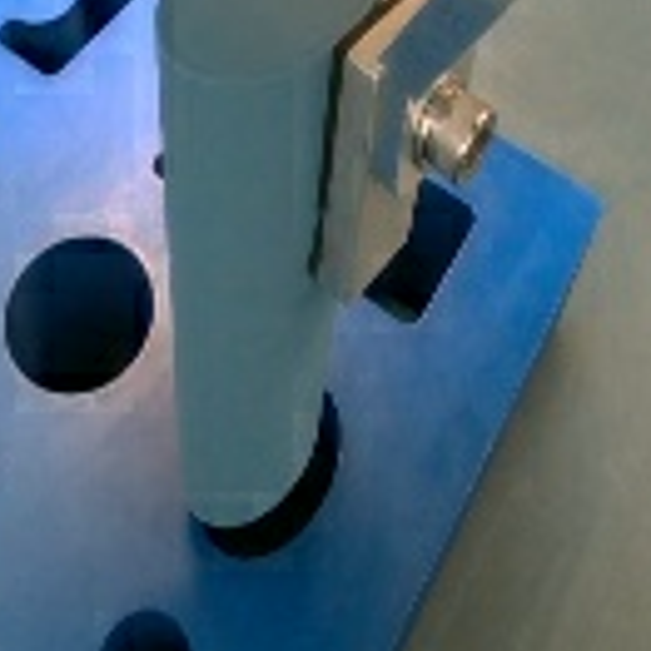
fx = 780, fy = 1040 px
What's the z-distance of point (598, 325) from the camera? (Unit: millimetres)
295 millimetres
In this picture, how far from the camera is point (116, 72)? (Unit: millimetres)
266 millimetres
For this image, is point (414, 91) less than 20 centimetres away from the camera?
yes
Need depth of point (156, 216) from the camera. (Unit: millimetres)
238 millimetres
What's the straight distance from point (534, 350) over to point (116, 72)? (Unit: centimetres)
15.4 centimetres
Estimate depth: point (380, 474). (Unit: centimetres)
20.4 centimetres
